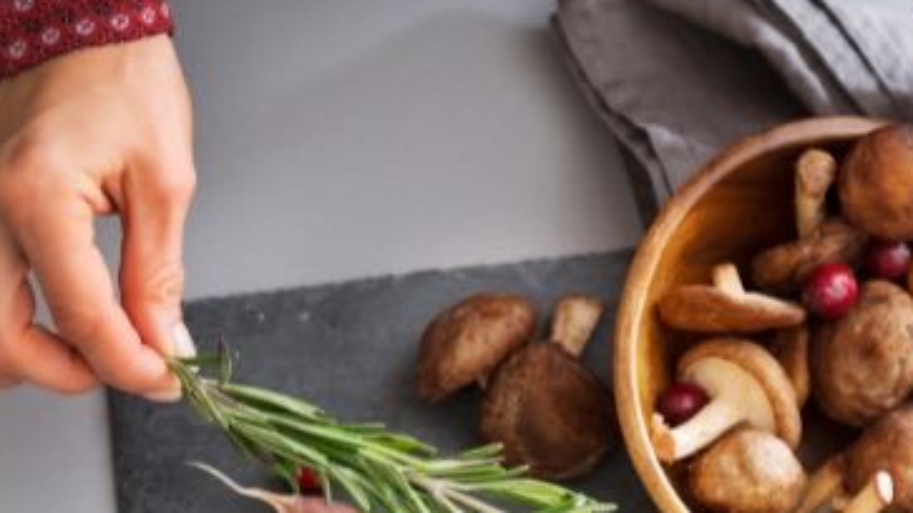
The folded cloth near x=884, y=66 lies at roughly 106.8 centimeters from the camera.
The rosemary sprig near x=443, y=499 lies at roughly 96.9 centimeters from the camera.
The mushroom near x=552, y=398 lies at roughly 101.8 centimeters from the camera.
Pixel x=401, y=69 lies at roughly 110.9 centimeters from the camera.
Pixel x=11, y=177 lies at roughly 95.4 centimeters from the camera.
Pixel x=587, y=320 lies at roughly 105.4 centimeters from the camera.
